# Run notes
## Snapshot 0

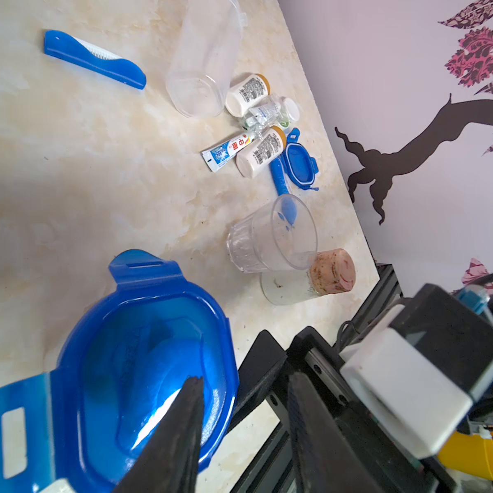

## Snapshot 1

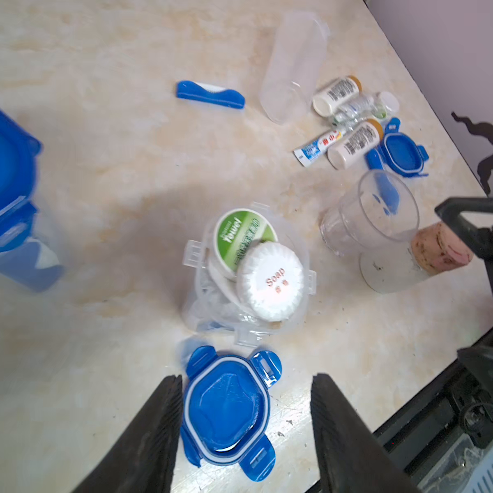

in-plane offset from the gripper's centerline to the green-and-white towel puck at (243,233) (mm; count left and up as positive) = +0, +9
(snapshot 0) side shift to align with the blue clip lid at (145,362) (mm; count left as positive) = +42
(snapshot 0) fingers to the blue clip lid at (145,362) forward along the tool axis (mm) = 19
